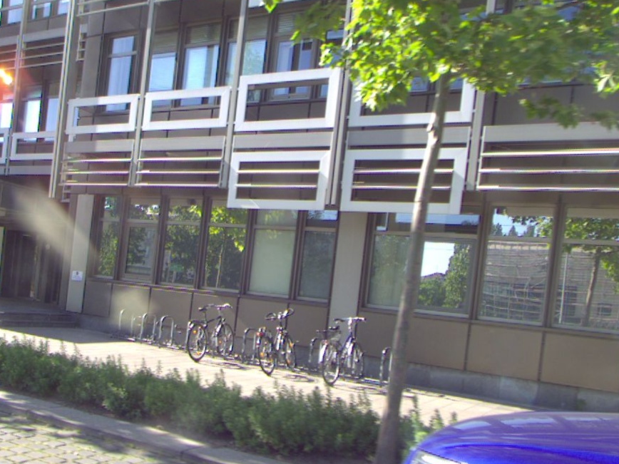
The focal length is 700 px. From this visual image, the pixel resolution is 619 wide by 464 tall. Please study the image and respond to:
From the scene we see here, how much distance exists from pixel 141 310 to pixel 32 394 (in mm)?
8627

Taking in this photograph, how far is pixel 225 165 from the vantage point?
48.5 feet

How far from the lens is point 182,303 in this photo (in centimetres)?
1613

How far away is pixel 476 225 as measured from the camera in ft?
53.5

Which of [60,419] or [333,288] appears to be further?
[333,288]

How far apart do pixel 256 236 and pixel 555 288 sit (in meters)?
6.22

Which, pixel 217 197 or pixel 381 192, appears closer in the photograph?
pixel 381 192

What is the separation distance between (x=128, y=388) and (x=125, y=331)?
31.8ft

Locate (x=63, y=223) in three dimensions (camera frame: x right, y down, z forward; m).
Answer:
(-7.58, -0.29, 21.02)

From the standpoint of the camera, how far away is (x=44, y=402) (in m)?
7.80

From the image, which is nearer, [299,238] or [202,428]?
[202,428]

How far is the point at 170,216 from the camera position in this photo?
664 inches

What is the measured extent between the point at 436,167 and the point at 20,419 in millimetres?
4820

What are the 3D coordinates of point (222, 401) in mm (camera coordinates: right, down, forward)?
(-884, 1668, 7037)

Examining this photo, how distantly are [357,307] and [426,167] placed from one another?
25.5 ft

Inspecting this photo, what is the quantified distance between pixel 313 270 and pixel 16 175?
11.4m

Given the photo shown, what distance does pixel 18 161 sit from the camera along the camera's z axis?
21351 millimetres

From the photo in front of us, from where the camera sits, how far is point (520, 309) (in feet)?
42.8

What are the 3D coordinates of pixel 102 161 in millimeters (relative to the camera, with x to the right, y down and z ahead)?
(-4863, -1601, 16288)

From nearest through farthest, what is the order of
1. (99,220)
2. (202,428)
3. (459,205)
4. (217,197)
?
(202,428) → (459,205) → (217,197) → (99,220)

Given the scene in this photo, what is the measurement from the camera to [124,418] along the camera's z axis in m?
7.36

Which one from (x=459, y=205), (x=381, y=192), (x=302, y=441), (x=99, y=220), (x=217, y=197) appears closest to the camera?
(x=302, y=441)

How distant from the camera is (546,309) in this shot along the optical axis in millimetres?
12801
